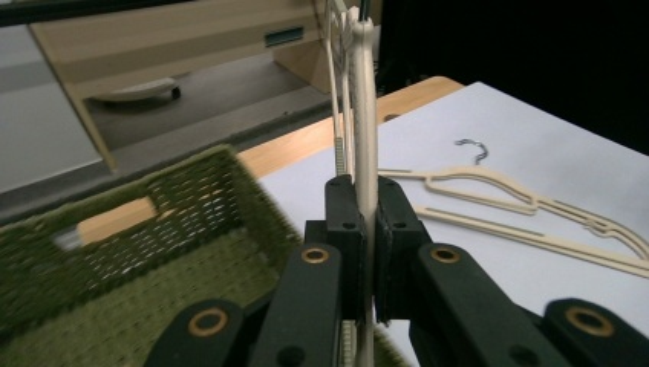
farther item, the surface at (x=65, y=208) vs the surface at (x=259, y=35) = The surface at (x=259, y=35)
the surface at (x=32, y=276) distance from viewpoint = 295 millimeters
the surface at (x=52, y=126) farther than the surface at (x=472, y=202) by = 692 millimeters
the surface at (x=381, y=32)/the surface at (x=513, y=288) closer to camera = The surface at (x=513, y=288)
